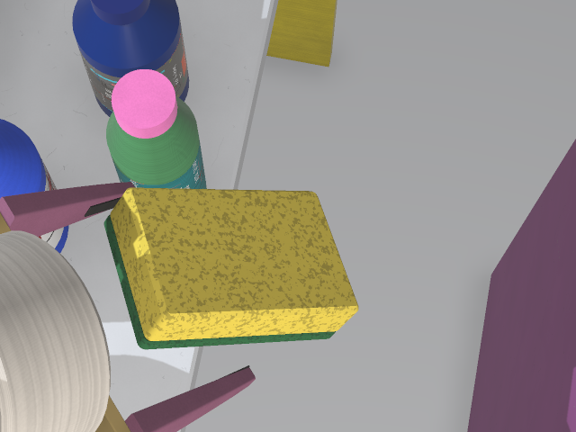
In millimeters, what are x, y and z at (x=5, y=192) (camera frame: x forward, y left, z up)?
(641, 138, 12)

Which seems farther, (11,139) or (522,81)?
(522,81)

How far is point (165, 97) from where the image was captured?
2.011 feet

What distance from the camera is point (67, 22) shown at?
2.570 feet

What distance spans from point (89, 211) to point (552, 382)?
54.6cm

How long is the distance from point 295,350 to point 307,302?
0.947 meters

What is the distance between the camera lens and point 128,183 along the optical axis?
1.810ft

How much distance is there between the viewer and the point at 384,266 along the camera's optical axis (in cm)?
152.1

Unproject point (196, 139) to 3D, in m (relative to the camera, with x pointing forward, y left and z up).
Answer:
(0.654, 0.045, 0.038)

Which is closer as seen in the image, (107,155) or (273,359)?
(107,155)

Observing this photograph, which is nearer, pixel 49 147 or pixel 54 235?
pixel 54 235

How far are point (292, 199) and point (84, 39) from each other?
171mm

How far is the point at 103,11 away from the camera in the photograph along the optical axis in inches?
25.68

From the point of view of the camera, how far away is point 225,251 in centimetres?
54.4

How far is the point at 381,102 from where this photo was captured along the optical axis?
5.189 feet

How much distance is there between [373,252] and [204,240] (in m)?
0.993

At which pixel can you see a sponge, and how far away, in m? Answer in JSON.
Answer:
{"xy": [228, 266], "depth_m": 0.540}

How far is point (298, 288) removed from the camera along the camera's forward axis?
55.2 centimetres
